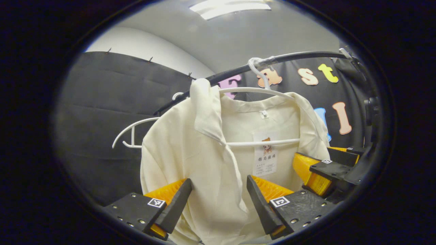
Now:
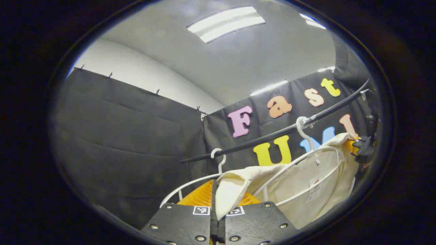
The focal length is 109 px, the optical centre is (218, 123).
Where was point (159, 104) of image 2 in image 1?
[151, 69]
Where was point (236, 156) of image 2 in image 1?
hidden
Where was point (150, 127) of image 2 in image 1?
[139, 88]
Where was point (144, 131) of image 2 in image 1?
[132, 92]
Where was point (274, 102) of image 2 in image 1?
[264, 74]
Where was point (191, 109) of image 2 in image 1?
[183, 75]
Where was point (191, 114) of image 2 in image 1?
[181, 79]
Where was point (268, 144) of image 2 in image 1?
hidden
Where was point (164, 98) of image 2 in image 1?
[156, 64]
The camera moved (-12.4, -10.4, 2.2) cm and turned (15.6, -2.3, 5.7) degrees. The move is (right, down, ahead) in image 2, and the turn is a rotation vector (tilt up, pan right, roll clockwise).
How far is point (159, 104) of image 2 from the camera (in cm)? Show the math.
Same point in image 1: (151, 69)
Lens distortion: too large to triangulate
Estimated depth ≈ 106.2 cm
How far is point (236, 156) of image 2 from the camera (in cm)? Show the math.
Same point in image 1: hidden, so can't triangulate
Estimated depth ≈ 100.2 cm
